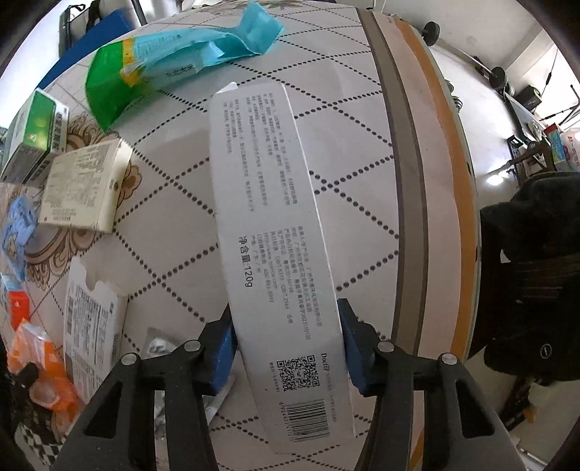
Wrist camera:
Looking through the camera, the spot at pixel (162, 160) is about 11.7 cm away.
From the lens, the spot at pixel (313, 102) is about 12.1 cm away.
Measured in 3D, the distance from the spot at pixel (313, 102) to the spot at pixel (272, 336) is 13.5 cm.
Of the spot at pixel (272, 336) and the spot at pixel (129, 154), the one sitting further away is the spot at pixel (129, 154).
